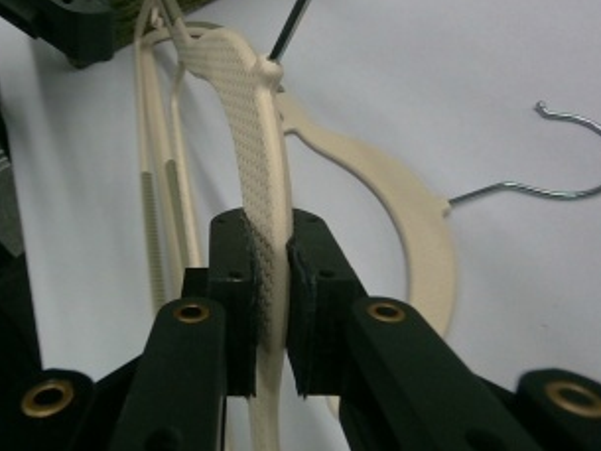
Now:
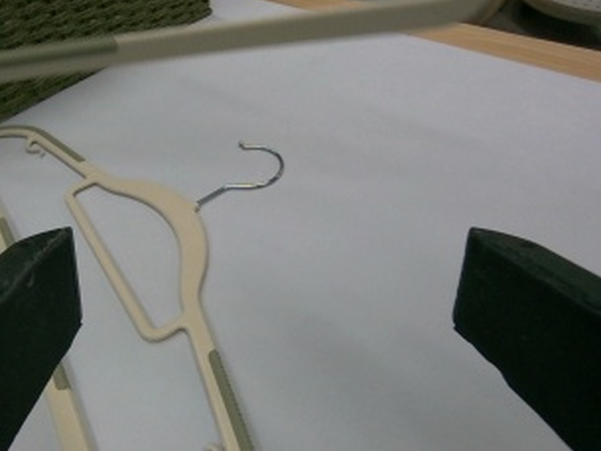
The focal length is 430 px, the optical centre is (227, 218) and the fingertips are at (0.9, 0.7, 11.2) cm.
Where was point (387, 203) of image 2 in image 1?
out of view
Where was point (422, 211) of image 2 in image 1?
out of view
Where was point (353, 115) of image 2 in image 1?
out of view
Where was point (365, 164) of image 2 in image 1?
out of view
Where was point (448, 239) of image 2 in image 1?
out of view
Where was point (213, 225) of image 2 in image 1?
[472, 246]
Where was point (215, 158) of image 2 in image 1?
[487, 125]
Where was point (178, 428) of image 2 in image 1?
out of view
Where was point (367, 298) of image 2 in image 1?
out of view
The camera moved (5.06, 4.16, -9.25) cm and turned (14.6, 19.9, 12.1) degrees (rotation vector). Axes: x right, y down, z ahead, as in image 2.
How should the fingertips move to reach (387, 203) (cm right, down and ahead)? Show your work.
Match in image 1: out of view, so can't triangulate
Estimated depth ~ 27.9 cm
Right of the camera = (x - centre x) * depth / focal length = (387 - 227) * 27.9 / 430 = 10.4 cm
Down from the camera = (y - centre y) * depth / focal length = (203 - 218) * 27.9 / 430 = -1.0 cm
Offset = (right, down, depth) - fingertips = (10.4, -1.0, 27.9) - (0.9, 0.7, 11.2) = (9.5, -1.7, 16.7) cm
Is that point where the fingertips would close? no
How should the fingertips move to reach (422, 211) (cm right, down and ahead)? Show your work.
Match in image 1: out of view, so can't triangulate
Estimated depth ~ 27.1 cm
Right of the camera = (x - centre x) * depth / focal length = (422 - 227) * 27.1 / 430 = 12.3 cm
Down from the camera = (y - centre y) * depth / focal length = (211 - 218) * 27.1 / 430 = -0.4 cm
Offset = (right, down, depth) - fingertips = (12.3, -0.4, 27.1) - (0.9, 0.7, 11.2) = (11.4, -1.1, 15.9) cm
Is that point where the fingertips would close? no
